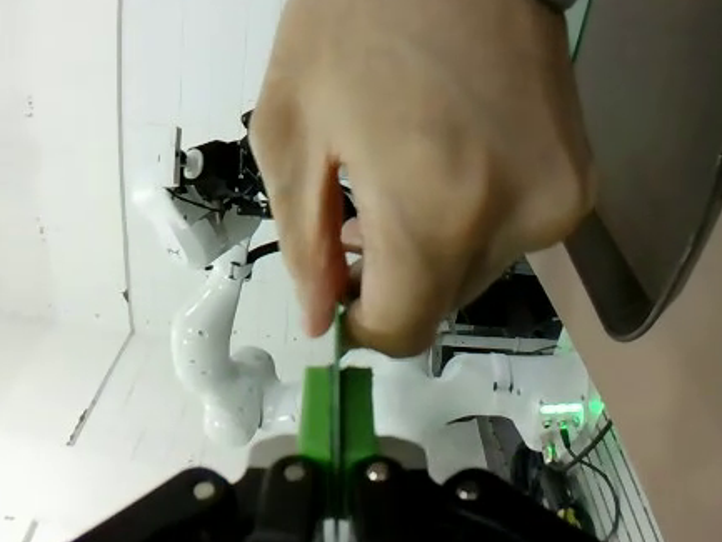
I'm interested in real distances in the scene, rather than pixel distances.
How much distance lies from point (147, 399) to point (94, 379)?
0.367 metres

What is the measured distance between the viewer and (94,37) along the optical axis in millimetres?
2785

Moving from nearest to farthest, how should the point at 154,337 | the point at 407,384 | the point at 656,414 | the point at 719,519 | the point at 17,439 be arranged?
1. the point at 719,519
2. the point at 656,414
3. the point at 407,384
4. the point at 17,439
5. the point at 154,337

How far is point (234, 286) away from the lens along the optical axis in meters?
1.005

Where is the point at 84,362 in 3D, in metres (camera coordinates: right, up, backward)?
(-1.687, -0.579, -3.369)

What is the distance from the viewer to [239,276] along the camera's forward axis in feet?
3.281

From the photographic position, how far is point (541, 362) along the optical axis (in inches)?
40.14

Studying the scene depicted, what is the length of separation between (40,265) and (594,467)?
11.633ft

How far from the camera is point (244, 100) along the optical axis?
120.13 inches

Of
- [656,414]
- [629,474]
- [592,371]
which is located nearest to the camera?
[656,414]

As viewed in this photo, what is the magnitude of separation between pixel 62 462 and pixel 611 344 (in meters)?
2.844

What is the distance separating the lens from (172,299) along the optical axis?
3627mm

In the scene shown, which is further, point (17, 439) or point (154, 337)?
point (154, 337)

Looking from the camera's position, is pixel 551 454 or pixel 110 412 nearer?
pixel 551 454

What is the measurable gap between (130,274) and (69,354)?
648 millimetres

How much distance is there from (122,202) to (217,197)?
9.268 feet

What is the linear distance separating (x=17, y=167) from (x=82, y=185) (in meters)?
0.438

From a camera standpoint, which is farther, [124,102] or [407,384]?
[124,102]

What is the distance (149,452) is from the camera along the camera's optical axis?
2.896m

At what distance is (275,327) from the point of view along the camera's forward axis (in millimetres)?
3815

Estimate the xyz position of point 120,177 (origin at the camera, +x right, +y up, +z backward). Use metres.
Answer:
(-1.378, 0.530, -3.215)

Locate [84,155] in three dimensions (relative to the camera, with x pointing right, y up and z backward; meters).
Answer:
(-1.583, 0.650, -3.125)

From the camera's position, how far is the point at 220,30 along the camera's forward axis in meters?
2.839
